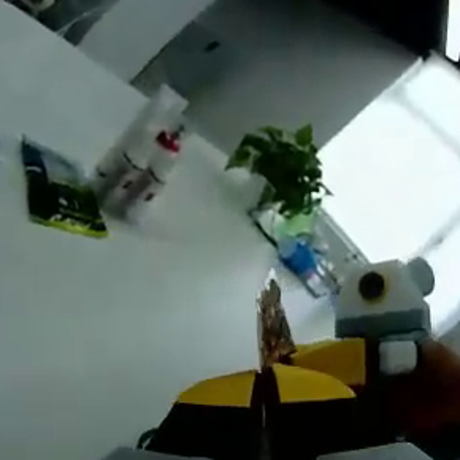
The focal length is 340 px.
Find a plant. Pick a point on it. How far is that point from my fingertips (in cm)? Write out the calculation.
Where the fingertips would meet: at (254, 344), depth ~ 12.4 cm
Plant: at (281, 157), depth ~ 118.2 cm
Ahead = object depth - fingertip depth = 118.2 - 12.4 = 105.8 cm
Right of the fingertips ~ 7.4 cm
Down from the fingertips ~ -25.2 cm
Straight-line distance = sqrt(ahead**2 + right**2 + down**2) = sqrt(105.8**2 + 7.4**2 + (-25.2)**2) = 109.0 cm
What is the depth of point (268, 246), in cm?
106.6
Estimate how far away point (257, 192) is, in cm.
121.0
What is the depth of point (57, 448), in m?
0.154
